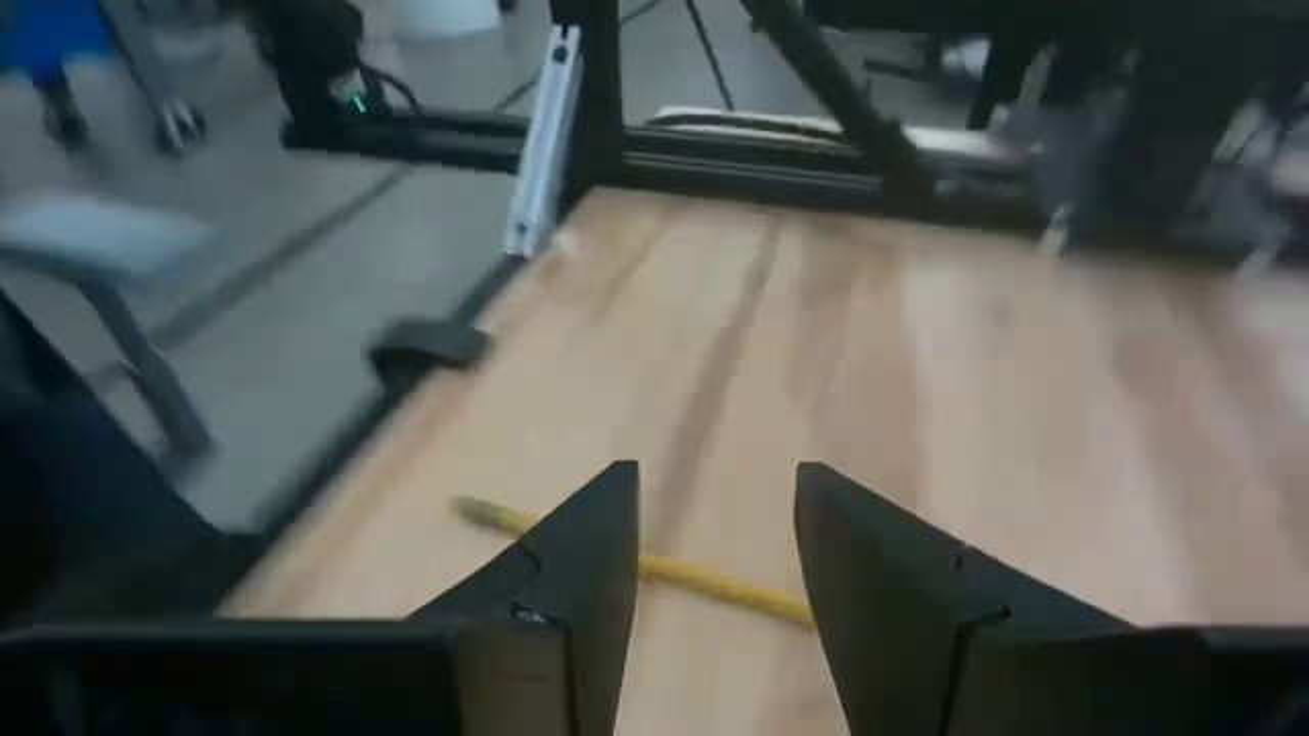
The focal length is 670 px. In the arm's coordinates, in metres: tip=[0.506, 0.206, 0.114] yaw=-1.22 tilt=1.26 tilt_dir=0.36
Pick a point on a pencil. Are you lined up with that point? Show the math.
Pencil: pixel (686, 579)
Going straight down, the gripper lands: below the picture
Gap right in the picture ≈ -0.002 m
Gap up in the picture ≈ 0.066 m
Picture right, in the arm's axes = (cos(yaw), sin(yaw)) = (cos(-1.22), sin(-1.22)) = (0.344, -0.939)
Picture up, in the arm's axes = (-sin(yaw), cos(yaw)) = (0.939, 0.344)
Move = gap right * picture right + gap up * picture up = -0.002 * (0.344, -0.939) + 0.066 * (0.939, 0.344) = (0.061, 0.025) m
Goal = tip + move = (0.506, 0.206) + (0.061, 0.025) = (0.567, 0.231) m
Distance to move = sqrt(0.061^2 + 0.025^2) = 0.066 m
Lined up (within 0.02 m)? 0.066 >= 0.02, so no
